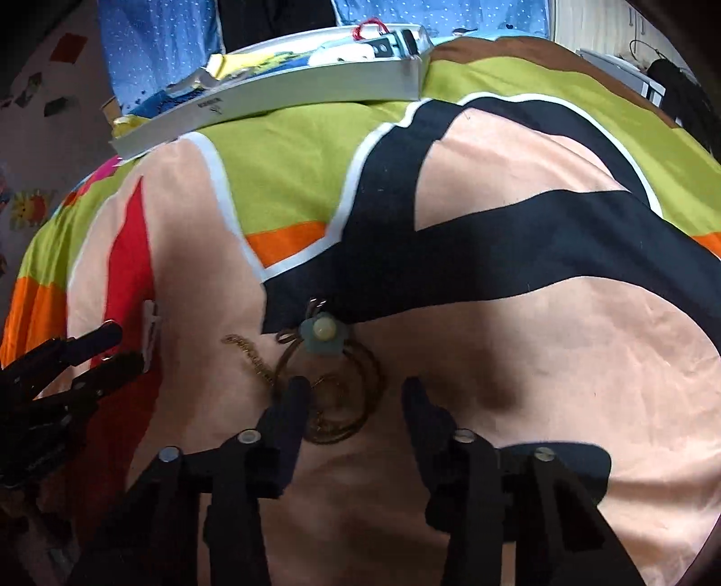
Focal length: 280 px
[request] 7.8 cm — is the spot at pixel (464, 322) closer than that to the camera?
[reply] No
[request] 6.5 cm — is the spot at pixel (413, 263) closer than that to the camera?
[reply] No
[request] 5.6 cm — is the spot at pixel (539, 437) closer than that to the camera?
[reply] No
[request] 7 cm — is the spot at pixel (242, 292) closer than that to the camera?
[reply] No
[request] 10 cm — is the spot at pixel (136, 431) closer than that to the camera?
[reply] No
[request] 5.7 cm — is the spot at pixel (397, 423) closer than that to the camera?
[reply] No
